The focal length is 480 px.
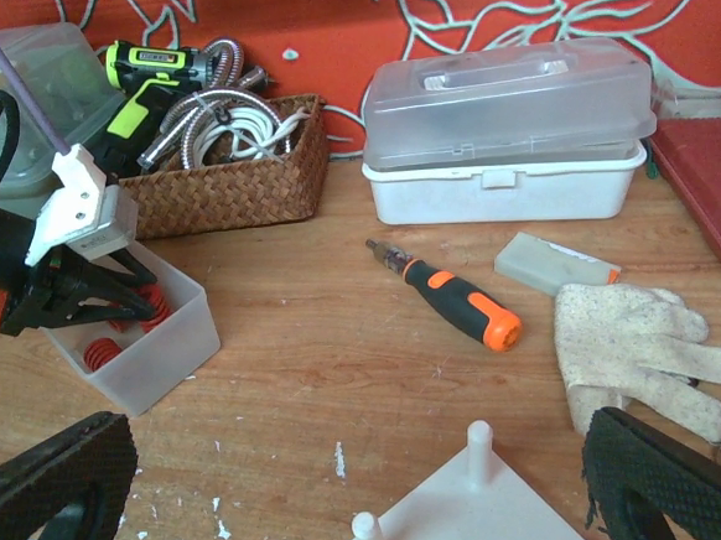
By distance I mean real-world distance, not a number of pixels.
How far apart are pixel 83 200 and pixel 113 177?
32 millimetres

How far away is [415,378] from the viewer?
385 mm

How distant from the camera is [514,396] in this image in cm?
36.1

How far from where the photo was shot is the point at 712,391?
0.34m

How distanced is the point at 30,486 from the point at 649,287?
444 mm

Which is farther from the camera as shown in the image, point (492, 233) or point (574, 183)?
point (492, 233)

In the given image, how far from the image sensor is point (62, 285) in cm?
34.3

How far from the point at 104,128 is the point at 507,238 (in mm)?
464

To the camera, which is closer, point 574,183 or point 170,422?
point 170,422

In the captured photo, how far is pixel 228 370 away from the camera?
417 millimetres

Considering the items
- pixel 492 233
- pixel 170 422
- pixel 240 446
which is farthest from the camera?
pixel 492 233

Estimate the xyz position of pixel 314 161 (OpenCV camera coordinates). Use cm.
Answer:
(-5.4, -12.7, 56.1)

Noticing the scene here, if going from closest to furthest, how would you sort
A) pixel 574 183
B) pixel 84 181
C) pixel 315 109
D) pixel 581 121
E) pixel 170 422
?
pixel 84 181 < pixel 170 422 < pixel 581 121 < pixel 574 183 < pixel 315 109

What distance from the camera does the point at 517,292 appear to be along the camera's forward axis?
1.431ft

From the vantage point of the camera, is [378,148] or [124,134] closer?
[378,148]

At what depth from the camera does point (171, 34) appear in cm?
61.8

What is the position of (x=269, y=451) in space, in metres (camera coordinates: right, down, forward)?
(-0.068, 0.134, 0.356)

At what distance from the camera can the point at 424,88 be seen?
18.15 inches

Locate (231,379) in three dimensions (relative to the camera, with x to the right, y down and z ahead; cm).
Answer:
(-11.1, 9.4, 41.0)

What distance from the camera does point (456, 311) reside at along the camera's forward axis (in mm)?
395

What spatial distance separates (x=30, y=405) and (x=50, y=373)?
0.03 metres

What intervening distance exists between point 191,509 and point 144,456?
65 millimetres

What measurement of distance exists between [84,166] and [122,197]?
0.103 ft
